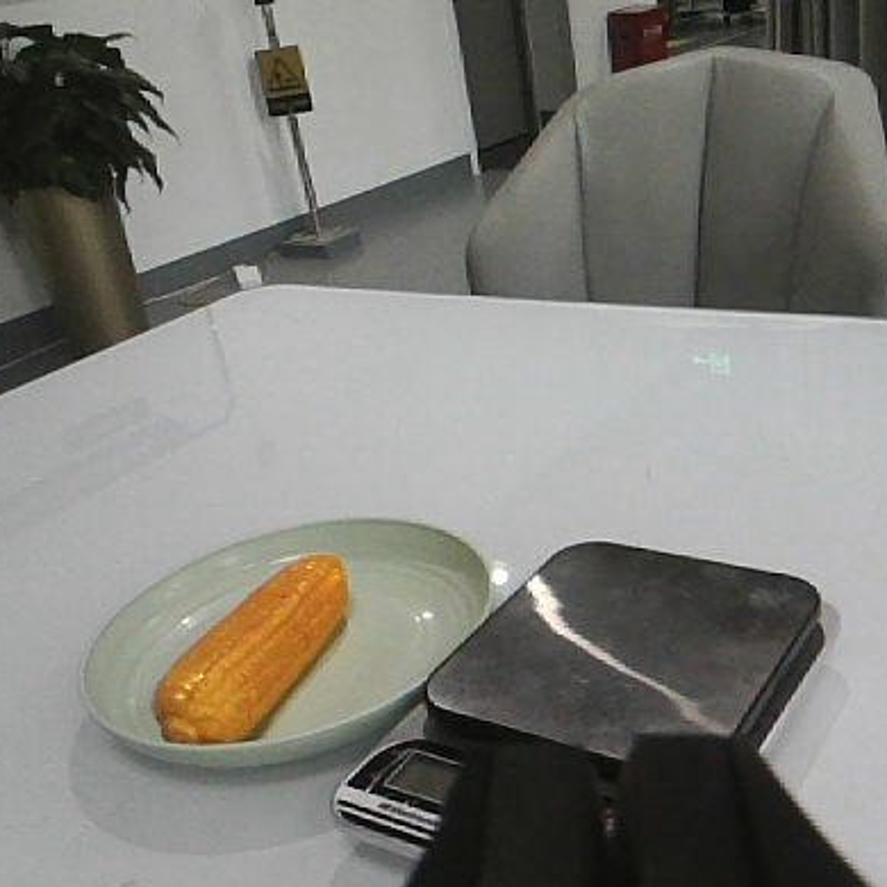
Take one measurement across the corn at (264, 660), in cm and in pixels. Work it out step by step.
Physical size ≈ 4.5 cm
Edges: (223, 619), (292, 688)
Size in the image = √((292 − 223)² + (688 − 619)²) = 98 px
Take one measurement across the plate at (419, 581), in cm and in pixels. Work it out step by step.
Physical size ≈ 19.2 cm
Edges: (89, 711), (490, 577)
Size in the image = √((490 − 89)² + (711 − 577)²) = 423 px
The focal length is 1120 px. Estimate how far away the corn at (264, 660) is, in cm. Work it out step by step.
Depth = focal length × physical size ÷ size in the image = 1120 × 4.5 ÷ 98 = 51.4 cm
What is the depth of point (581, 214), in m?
1.283
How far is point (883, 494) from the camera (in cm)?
64.8
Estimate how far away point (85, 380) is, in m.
1.003
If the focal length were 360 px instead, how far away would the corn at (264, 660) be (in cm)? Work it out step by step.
Depth = focal length × physical size ÷ size in the image = 360 × 4.5 ÷ 98 = 16.5 cm
